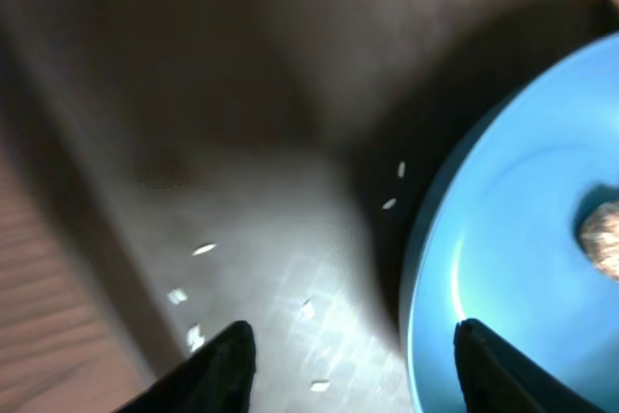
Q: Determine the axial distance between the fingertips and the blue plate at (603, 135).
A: 9.8 cm.
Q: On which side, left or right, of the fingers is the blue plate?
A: Right.
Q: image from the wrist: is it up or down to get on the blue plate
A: Up.
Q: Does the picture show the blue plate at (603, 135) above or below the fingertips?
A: Above.
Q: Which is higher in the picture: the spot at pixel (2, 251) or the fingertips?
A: The spot at pixel (2, 251).
